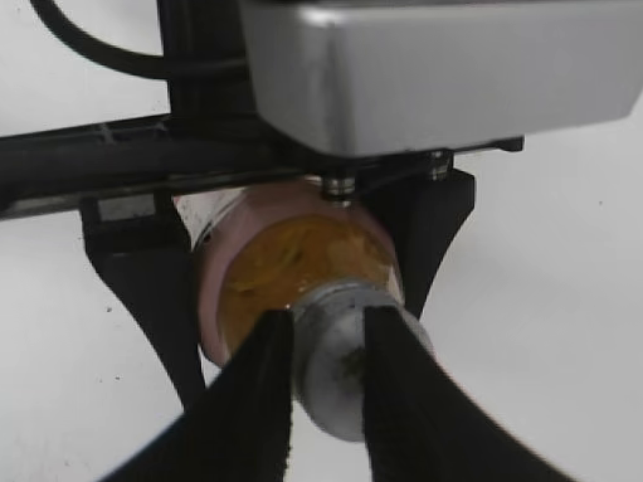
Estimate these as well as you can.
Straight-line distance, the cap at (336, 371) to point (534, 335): 29.9 centimetres.
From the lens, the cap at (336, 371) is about 11.2 centimetres away.
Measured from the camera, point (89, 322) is 31.6 centimetres away.
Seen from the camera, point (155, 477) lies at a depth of 6.9 centimetres.
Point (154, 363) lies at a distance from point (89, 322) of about 3.9 centimetres.
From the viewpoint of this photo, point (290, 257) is 14.9 centimetres away.
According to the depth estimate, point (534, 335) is 38.0 centimetres from the camera.
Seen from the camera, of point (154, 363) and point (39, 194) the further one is point (154, 363).
